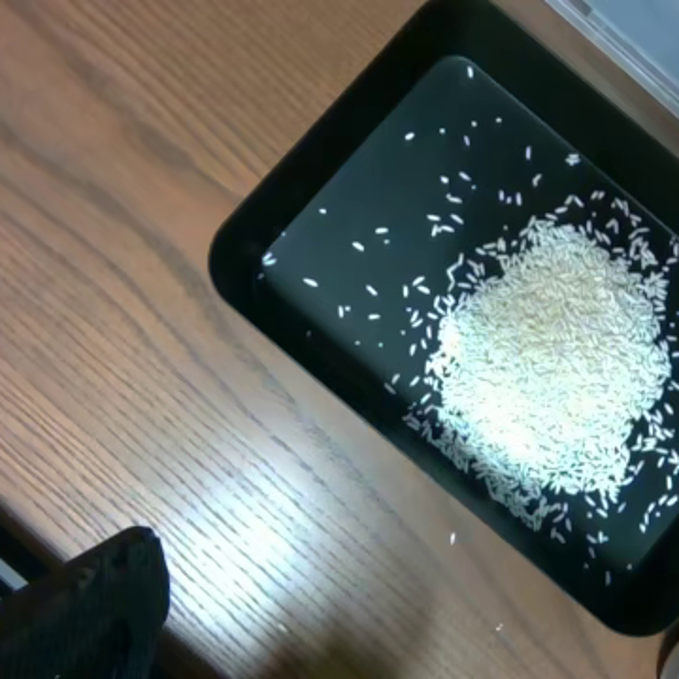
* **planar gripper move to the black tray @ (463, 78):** right 1.6 cm / up 5.5 cm
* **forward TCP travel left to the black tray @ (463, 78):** 28.1 cm
